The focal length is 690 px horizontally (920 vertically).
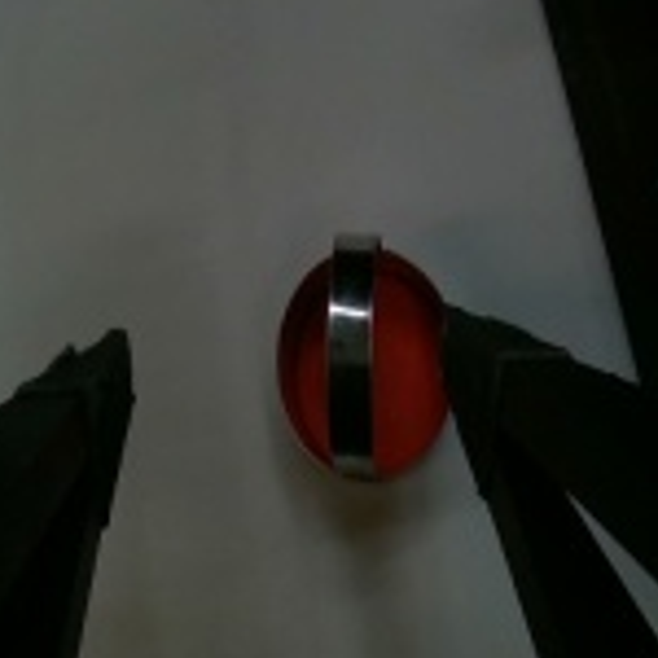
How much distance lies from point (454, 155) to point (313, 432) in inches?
3.58

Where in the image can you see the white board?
[173,63]

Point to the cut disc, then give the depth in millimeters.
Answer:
(414,370), 228 millimeters

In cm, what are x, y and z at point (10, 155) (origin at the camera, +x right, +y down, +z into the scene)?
(-13.3, -5.4, 27.1)

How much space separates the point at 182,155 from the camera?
0.261 metres

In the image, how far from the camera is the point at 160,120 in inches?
10.37

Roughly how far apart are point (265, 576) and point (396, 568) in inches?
1.80

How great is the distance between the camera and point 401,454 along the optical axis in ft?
0.729

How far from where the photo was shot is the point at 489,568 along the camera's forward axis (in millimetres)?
237

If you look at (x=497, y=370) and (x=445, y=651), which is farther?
(x=445, y=651)

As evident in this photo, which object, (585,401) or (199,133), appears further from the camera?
(199,133)

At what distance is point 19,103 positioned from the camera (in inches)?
10.73

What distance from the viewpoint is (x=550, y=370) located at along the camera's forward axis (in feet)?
0.377

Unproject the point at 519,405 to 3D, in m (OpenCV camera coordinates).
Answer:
(0.031, 0.009, 0.117)

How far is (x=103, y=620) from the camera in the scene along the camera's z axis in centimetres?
25.2

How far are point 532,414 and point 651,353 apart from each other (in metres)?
0.143

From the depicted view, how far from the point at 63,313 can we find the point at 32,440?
181mm

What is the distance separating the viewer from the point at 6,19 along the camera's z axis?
0.277 m
